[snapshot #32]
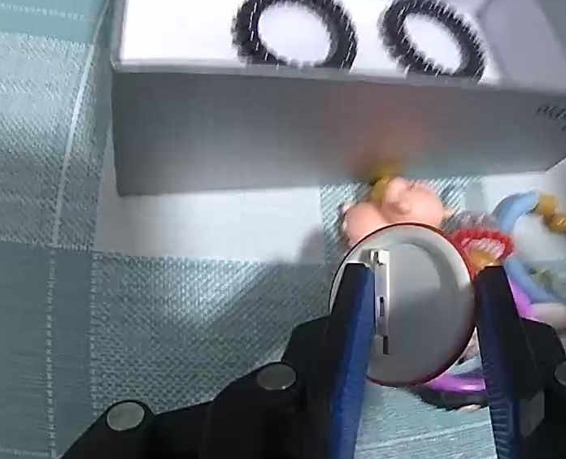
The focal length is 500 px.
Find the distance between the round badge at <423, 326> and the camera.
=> Maybe 115 millimetres.
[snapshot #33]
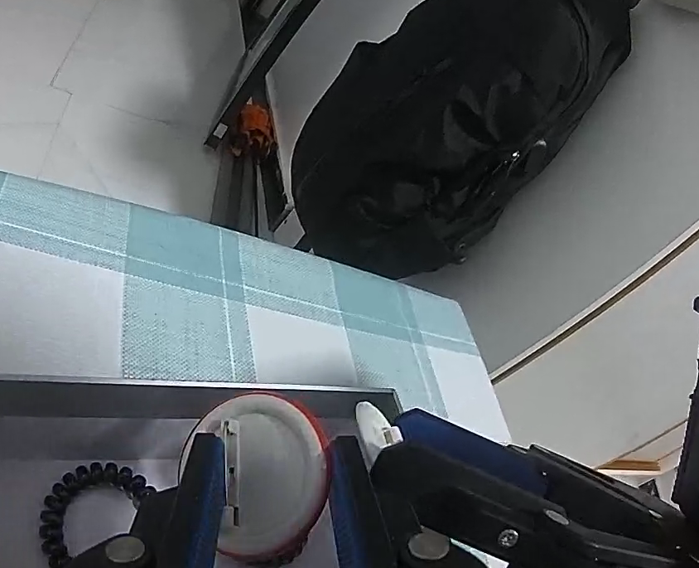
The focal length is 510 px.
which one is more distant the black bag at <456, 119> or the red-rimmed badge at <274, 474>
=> I think the black bag.
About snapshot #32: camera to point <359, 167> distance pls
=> That's 162 millimetres.
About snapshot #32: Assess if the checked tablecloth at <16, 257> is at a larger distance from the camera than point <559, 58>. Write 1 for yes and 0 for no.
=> 0
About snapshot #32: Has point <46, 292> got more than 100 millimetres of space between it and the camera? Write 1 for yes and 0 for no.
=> 1
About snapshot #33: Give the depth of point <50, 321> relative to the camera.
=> About 194 millimetres.
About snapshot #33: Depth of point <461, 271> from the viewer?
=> That's 618 millimetres.
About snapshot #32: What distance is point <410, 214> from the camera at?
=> Around 155 millimetres.
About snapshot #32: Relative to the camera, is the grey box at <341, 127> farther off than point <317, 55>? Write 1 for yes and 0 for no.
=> 0
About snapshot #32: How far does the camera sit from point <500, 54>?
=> I'd say 218 millimetres.
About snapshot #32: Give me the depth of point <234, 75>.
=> Estimated at 105 millimetres.
